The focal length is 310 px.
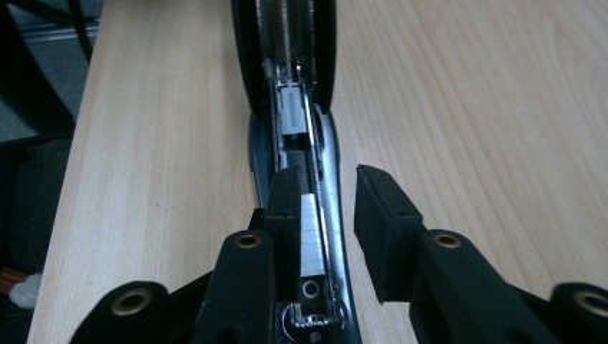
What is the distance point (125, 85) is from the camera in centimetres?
22.2

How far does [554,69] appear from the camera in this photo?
0.740 ft

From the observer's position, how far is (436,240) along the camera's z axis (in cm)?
6.5

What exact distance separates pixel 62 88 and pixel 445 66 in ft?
3.81

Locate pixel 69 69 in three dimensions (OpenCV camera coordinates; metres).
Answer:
(-0.767, -0.335, 1.014)

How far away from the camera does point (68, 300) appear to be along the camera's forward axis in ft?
0.51

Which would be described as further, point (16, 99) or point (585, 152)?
point (16, 99)

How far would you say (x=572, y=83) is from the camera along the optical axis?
0.720 feet

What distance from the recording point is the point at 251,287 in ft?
0.17

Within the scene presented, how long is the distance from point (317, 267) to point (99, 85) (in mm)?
207

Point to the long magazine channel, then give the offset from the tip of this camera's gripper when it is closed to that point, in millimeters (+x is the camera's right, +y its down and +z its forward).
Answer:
(296, 108), offset (-13, -39, 47)

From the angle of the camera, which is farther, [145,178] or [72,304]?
[145,178]

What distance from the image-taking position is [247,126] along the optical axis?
20.5 cm

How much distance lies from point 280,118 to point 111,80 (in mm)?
149

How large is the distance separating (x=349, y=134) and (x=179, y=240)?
12.0cm

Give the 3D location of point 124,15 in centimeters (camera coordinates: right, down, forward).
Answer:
(-14.9, -13.0, 25.7)

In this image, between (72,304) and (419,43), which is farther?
(419,43)

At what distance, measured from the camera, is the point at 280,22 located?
0.16 metres
